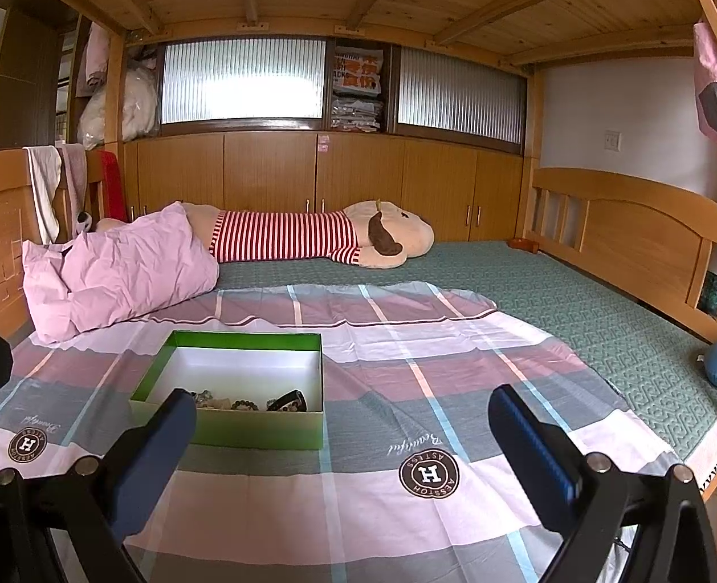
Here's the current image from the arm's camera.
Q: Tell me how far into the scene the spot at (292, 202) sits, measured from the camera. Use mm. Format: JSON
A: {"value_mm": 1416}
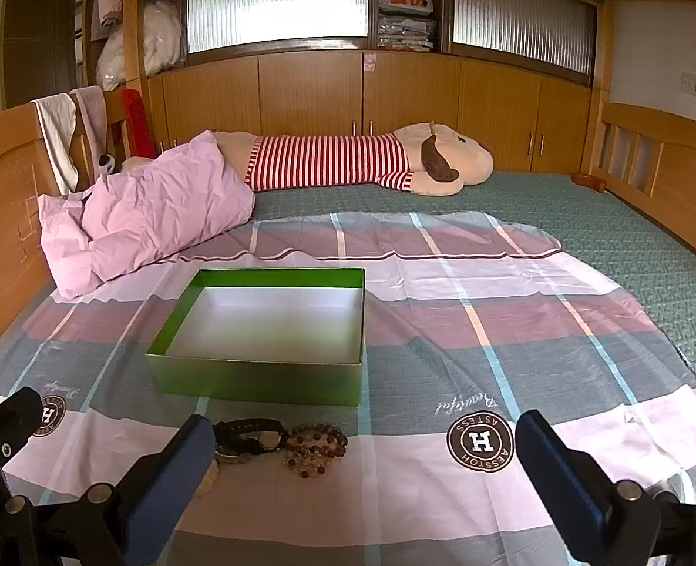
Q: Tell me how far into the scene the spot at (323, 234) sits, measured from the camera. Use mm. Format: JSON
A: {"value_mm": 831}
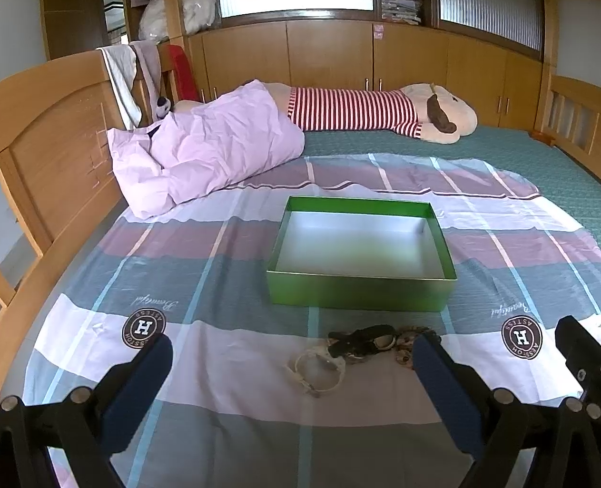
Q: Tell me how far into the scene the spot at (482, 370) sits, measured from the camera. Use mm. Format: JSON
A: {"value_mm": 327}
